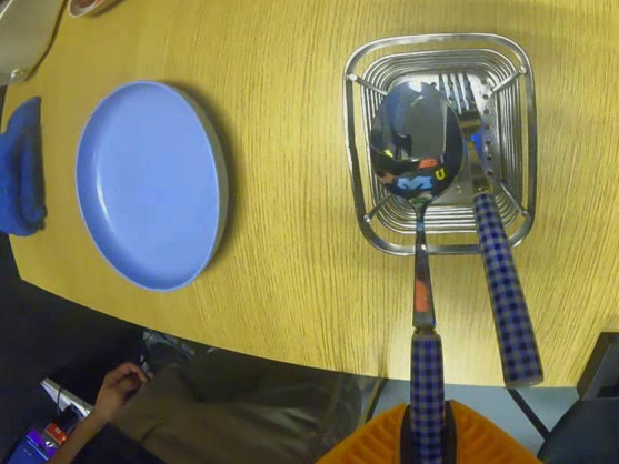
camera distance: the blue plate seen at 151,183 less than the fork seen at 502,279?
no
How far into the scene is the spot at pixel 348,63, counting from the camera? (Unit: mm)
230
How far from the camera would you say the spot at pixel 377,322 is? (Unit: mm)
287
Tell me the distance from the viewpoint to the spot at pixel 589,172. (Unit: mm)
188
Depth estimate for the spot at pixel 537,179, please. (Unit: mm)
205
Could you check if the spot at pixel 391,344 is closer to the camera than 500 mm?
yes
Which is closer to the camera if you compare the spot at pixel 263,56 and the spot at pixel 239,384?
spot at pixel 263,56
